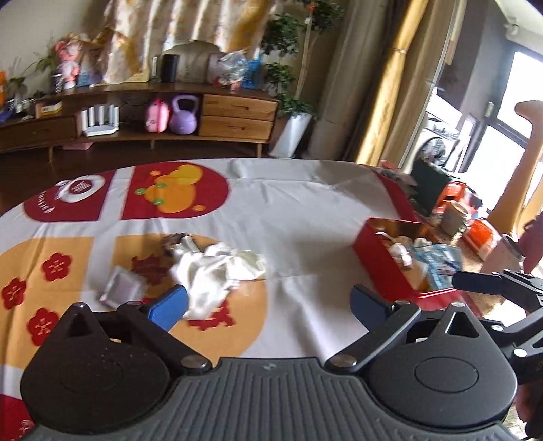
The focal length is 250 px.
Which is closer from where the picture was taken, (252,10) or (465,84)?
(252,10)

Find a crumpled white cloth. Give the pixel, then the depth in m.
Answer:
(217,271), 0.308 m

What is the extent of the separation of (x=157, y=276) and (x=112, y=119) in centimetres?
164.2

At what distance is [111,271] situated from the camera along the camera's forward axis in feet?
0.988

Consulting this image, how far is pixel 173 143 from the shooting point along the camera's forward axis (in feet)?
5.692

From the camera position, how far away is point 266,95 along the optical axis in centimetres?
166.0

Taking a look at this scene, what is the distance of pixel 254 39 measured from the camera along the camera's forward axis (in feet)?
4.658

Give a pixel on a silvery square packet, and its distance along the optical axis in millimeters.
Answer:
(122, 288), 269 millimeters

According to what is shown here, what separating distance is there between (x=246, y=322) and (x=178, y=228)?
19.8cm

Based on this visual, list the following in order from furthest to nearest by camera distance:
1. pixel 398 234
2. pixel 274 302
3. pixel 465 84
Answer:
1. pixel 465 84
2. pixel 398 234
3. pixel 274 302

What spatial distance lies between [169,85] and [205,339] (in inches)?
66.45

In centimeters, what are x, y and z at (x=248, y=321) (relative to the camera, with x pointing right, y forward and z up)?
(-2.5, 30.2, -11.9)

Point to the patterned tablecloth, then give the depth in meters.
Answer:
(305, 210), 0.536 meters

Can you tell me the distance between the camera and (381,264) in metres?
0.387

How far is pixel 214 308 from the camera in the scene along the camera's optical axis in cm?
29.2

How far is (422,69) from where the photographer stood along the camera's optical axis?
133.7cm

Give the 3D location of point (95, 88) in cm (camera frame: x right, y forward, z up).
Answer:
(-115.3, 120.8, 91.2)

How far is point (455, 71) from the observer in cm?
168.5

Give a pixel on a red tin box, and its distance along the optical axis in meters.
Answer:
(390, 274), 0.366 meters

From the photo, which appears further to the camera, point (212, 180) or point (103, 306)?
point (212, 180)

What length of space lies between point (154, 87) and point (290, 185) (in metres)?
1.369
